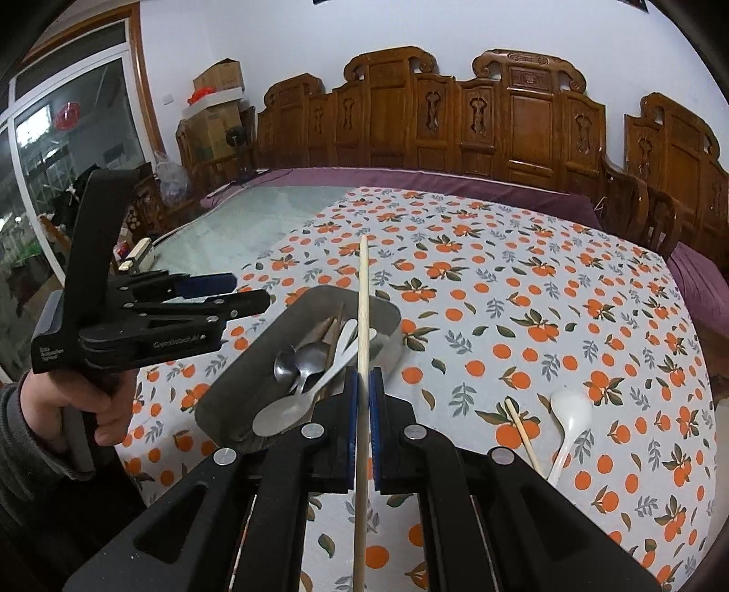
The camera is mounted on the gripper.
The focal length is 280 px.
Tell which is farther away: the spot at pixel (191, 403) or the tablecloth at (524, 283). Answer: the tablecloth at (524, 283)
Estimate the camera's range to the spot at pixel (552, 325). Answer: 11.6in
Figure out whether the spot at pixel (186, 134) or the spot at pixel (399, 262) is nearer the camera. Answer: the spot at pixel (399, 262)
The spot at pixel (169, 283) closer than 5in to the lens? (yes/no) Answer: no
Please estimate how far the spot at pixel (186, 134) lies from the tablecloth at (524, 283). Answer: 85.8in
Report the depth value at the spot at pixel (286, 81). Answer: 52.9in
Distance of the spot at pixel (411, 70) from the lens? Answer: 38.9in
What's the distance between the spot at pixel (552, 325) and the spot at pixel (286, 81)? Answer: 77.6in
